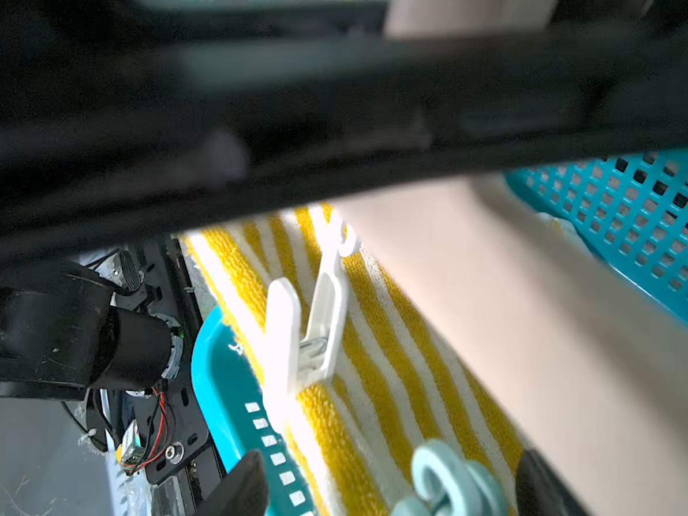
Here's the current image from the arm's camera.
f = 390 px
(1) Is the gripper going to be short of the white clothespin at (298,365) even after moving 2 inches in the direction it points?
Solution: no
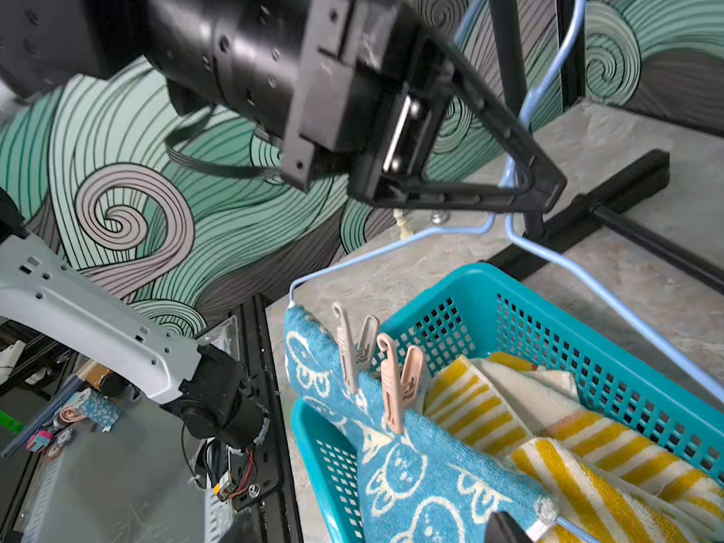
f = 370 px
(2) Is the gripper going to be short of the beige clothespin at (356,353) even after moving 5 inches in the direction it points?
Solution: yes
